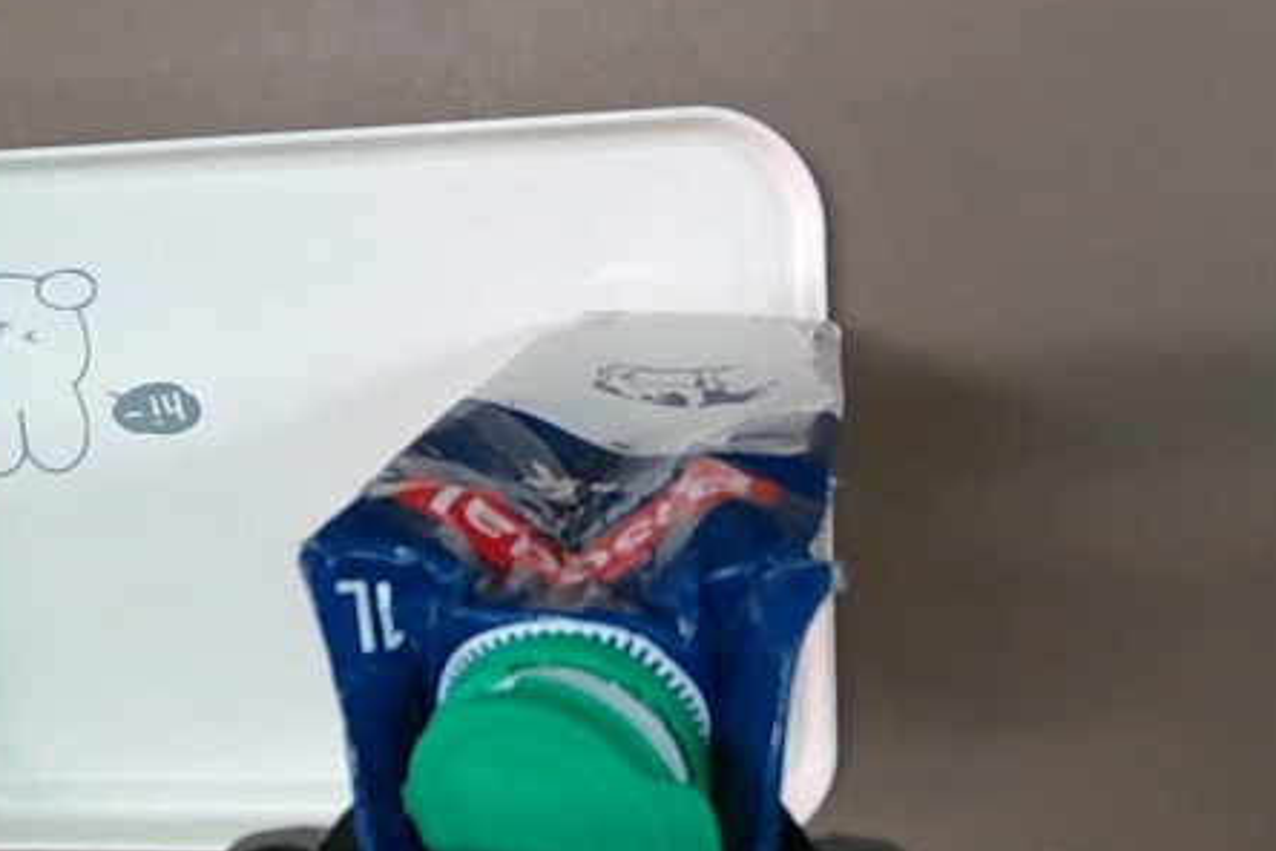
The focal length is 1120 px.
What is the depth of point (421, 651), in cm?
10.8
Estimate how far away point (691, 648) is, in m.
0.103
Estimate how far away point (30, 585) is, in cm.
35.3
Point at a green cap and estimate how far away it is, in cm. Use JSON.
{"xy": [558, 766], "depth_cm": 10.1}
